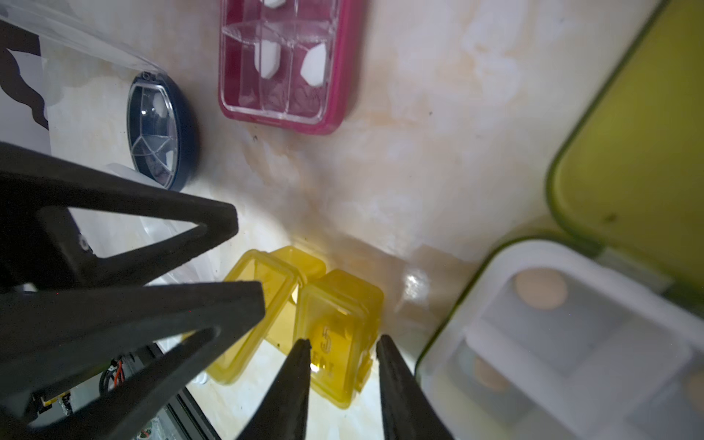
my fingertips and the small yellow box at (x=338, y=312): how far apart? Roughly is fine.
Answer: About 2 cm.
